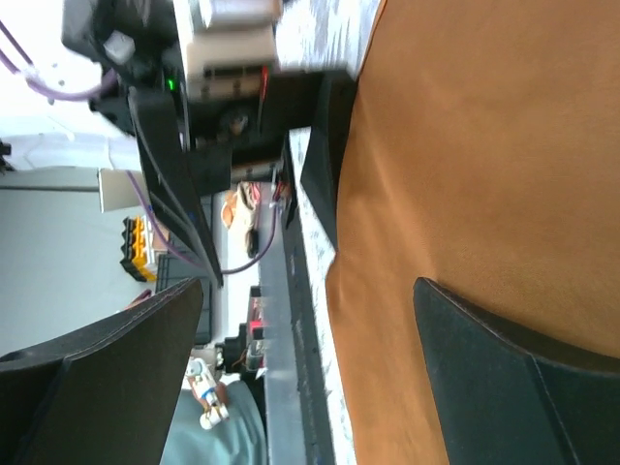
I need to know: is the spot at (116,265) over 500 centimetres from the camera? Return a boolean. -> false
farther from camera: the spot at (268,146) or the spot at (320,412)? -> the spot at (320,412)
Between the spot at (194,24) and the spot at (426,420), which is further from where the shot was taken? -> the spot at (194,24)
Between the spot at (485,260) and the spot at (327,226), what's closest to the camera? -> the spot at (485,260)
Tell me how far it is between the spot at (194,24) and the spot at (320,412). Say it as you would aloud. -> thirty-three centimetres
Checking: how far is the spot at (116,265) from the spot at (268,146)? Say it as you would aloud. -> two hundred seventy-seven centimetres
